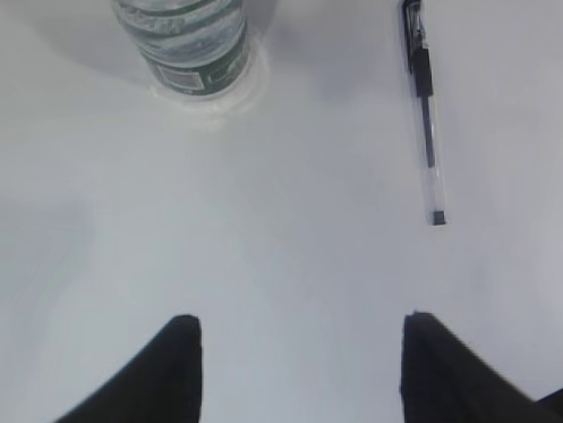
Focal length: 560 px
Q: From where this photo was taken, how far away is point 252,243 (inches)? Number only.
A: 13.5
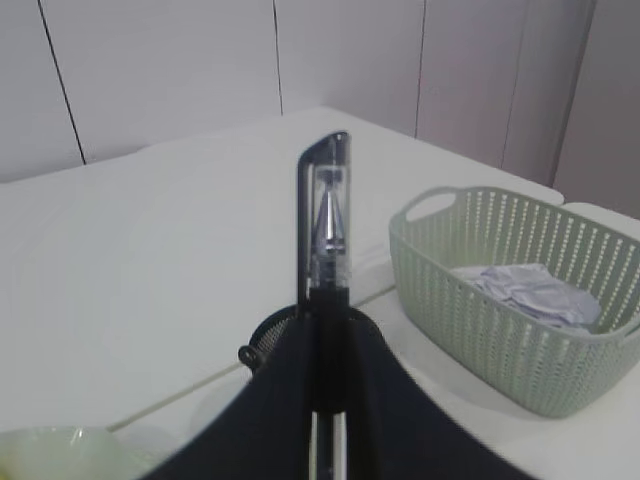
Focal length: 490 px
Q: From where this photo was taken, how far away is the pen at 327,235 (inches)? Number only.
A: 4.5
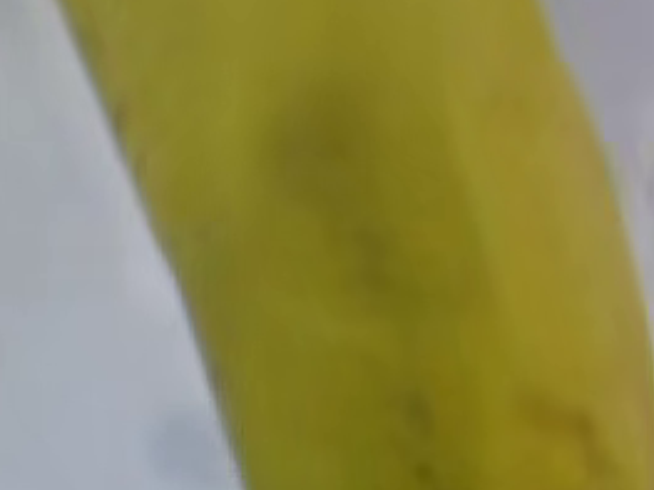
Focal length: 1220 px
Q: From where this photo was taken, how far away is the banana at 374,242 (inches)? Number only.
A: 3.5
